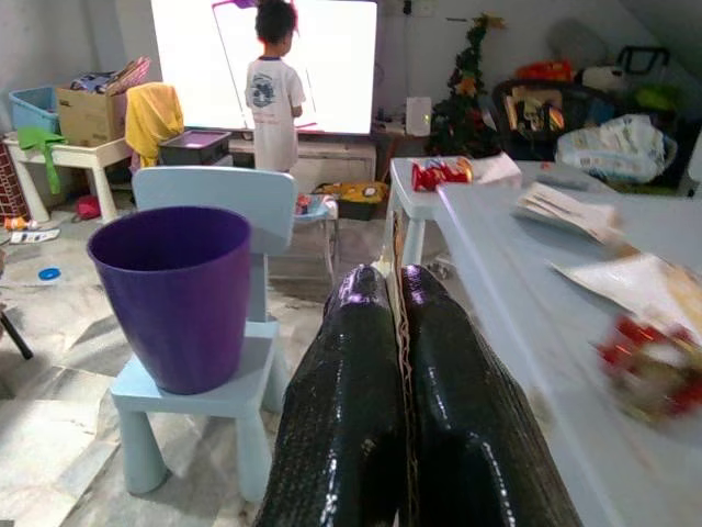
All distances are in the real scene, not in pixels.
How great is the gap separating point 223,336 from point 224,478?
1.289ft

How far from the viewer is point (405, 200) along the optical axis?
1.340m

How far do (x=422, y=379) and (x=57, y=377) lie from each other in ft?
4.917

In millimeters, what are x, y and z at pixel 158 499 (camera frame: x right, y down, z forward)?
(-408, 519, 952)

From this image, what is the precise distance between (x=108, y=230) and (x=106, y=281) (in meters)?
0.112

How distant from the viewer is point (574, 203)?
1.609ft

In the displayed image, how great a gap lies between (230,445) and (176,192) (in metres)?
0.608

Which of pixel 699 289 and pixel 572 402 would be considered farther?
pixel 699 289

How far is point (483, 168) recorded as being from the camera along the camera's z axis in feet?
5.030

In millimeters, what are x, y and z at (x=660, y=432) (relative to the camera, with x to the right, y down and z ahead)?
(166, 93, 237)

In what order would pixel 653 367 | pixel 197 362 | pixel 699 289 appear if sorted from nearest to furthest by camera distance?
1. pixel 653 367
2. pixel 699 289
3. pixel 197 362

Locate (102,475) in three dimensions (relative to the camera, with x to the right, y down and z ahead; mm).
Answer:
(-551, 490, 996)

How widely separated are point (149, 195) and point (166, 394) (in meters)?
0.426

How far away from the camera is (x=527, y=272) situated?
1.250ft

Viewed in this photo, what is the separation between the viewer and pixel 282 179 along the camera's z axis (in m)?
0.952

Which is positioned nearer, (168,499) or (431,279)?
(431,279)

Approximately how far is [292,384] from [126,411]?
958 mm

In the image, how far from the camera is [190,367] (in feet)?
2.667

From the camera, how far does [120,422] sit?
89.4 centimetres

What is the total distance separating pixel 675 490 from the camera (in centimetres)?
20.7

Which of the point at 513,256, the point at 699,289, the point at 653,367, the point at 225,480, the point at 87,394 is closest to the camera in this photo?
the point at 653,367

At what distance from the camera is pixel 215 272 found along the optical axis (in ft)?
2.557
